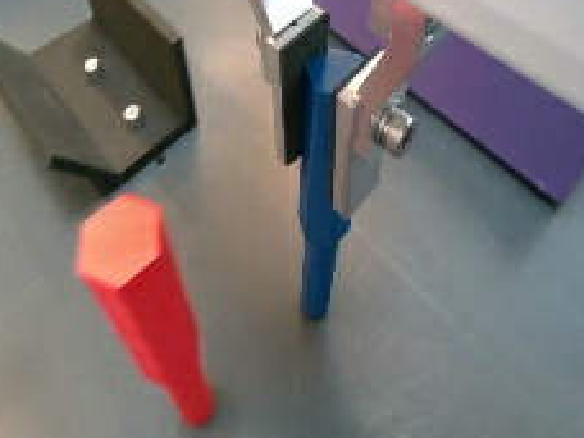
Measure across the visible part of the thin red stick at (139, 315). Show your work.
Physical size ≈ 2.3 cm
Edges: (110, 324), (188, 301)
Size in the image = √((188 − 110)² + (324 − 301)²) = 81 px
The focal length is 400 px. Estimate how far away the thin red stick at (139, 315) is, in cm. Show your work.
Distance = focal length × physical size ÷ size in the image = 400 × 2.3 ÷ 81 = 11.4 cm
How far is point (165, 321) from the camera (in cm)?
11.6
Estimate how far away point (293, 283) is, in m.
0.212
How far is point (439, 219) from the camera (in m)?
0.233
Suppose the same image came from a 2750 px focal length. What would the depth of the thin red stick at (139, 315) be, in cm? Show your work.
Distance = focal length × physical size ÷ size in the image = 2750 × 2.3 ÷ 81 = 78.1 cm
